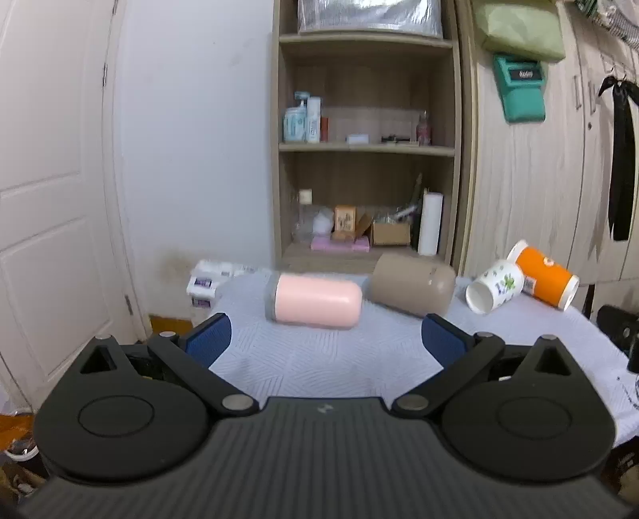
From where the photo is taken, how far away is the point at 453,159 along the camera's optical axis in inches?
27.50

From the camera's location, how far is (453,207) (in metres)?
0.743

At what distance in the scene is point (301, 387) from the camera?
0.263 meters

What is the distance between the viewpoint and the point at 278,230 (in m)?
0.810

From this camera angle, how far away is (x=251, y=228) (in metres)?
1.177

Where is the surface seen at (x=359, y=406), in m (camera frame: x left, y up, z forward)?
(-0.008, -0.036, 0.061)

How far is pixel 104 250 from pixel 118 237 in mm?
101

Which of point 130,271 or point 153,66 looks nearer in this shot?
point 153,66

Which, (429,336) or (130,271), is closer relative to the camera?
(429,336)

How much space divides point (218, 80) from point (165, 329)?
124.3 cm

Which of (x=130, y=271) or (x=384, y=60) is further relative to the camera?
(x=130, y=271)

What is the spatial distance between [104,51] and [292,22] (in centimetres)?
91.5

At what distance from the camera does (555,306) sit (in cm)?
37.5

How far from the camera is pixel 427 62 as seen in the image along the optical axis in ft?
2.468

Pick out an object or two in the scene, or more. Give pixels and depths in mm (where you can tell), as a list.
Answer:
- white door [48, 200]
- pink cup [314, 300]: 348 mm
- orange paper cup [544, 276]: 388 mm
- pale blue patterned cloth [320, 359]: 305 mm
- taupe cup [413, 288]: 364 mm

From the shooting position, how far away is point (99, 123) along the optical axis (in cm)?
92.5

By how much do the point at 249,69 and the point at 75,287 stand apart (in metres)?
1.120

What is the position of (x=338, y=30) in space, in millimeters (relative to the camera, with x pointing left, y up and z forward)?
(-39, 546, 604)
